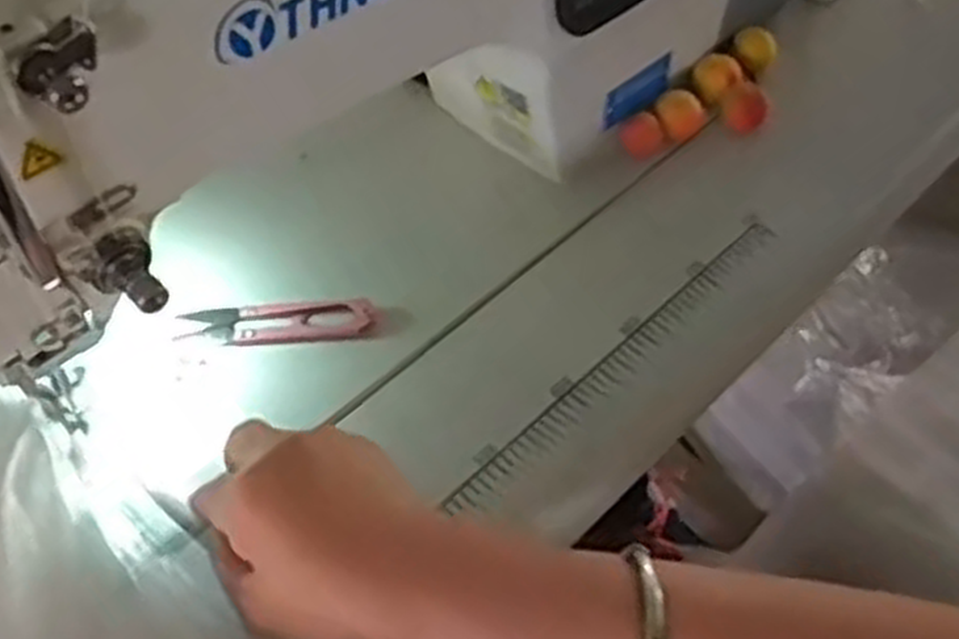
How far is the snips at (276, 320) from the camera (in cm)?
51.3
